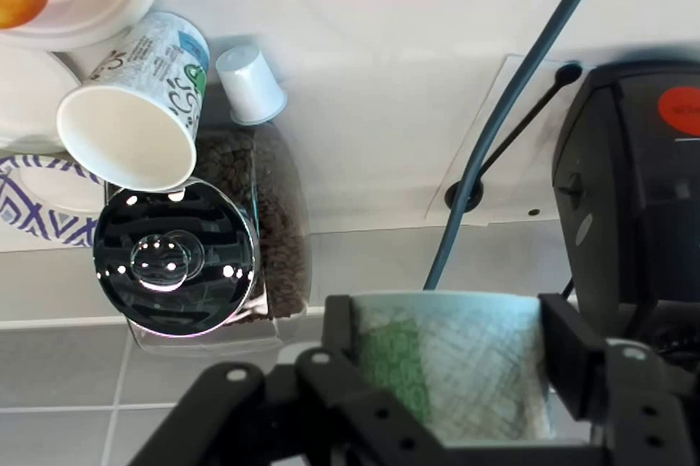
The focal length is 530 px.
Tell me which of the small plain white cup at pixel [250, 82] and the standing paper cup at pixel [135, 108] is more distant from the lens.
A: the small plain white cup
B: the standing paper cup
A
Does a 2 cm opening suffice to grasp the small plain white cup at pixel [250, 82] across its width?
A: No
B: Yes
A
